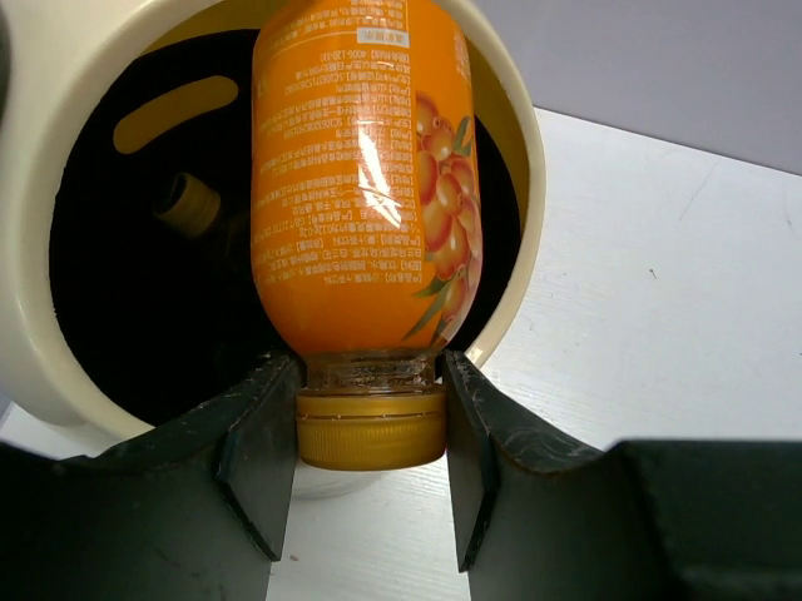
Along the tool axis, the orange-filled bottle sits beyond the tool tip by 1 centimeter.
